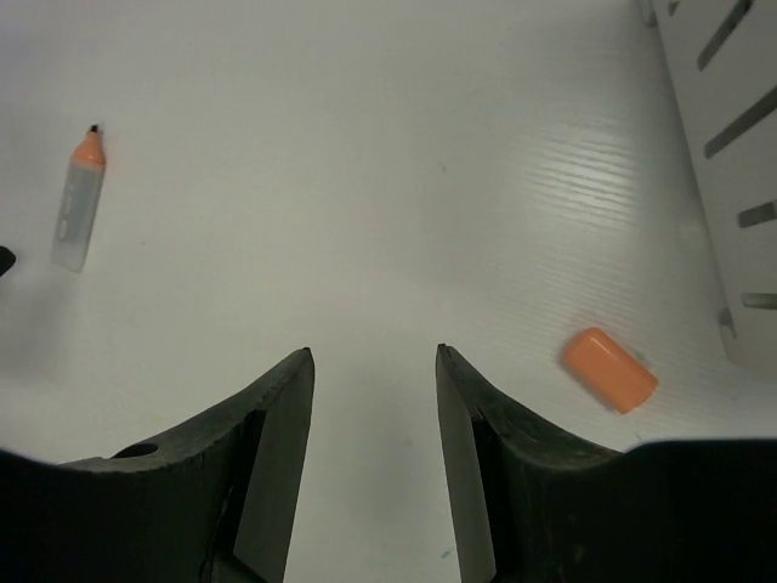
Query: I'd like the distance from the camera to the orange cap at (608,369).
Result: Roughly 0.226 m.
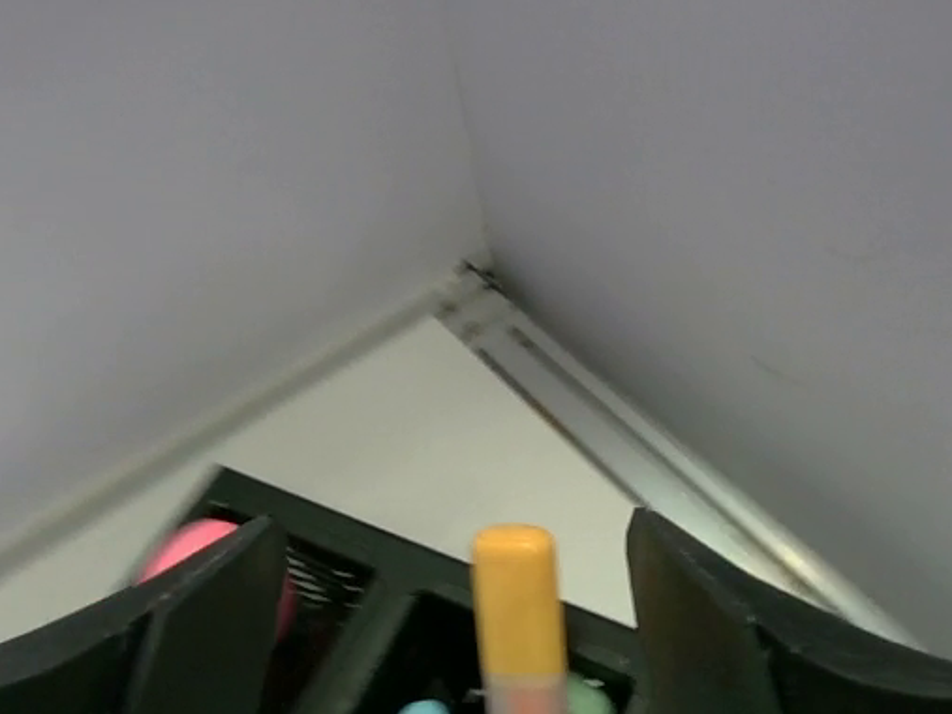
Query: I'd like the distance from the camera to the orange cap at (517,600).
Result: Roughly 0.196 m.
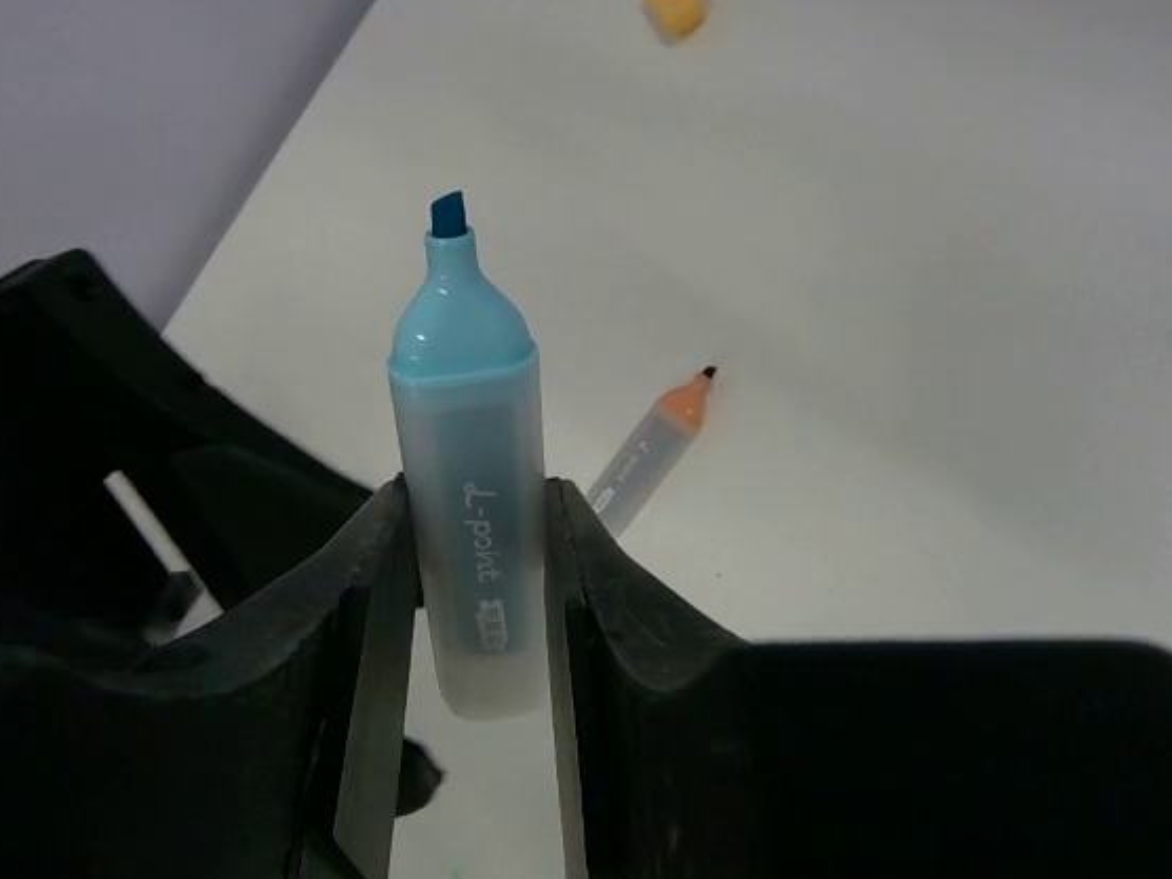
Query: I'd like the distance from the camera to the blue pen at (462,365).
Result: Roughly 0.126 m.
